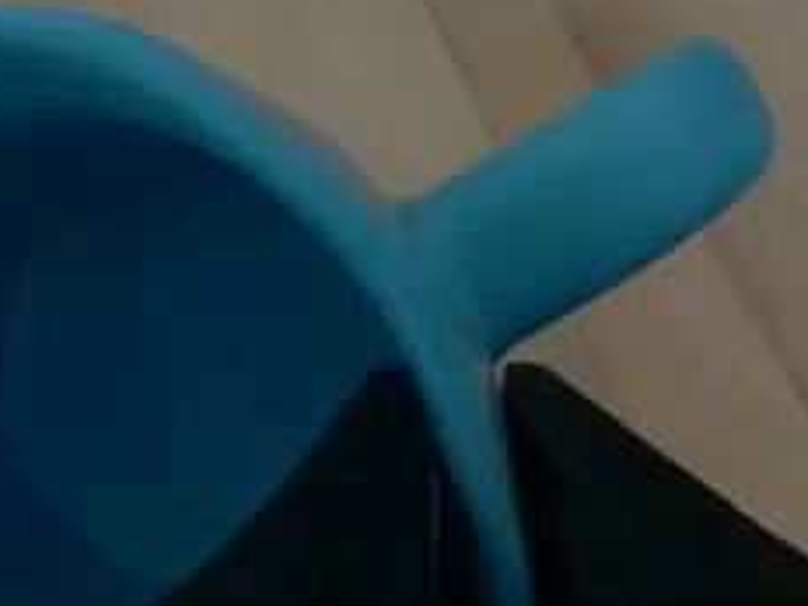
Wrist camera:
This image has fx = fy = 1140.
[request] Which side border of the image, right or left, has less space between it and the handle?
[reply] right
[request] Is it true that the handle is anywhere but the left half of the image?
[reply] yes
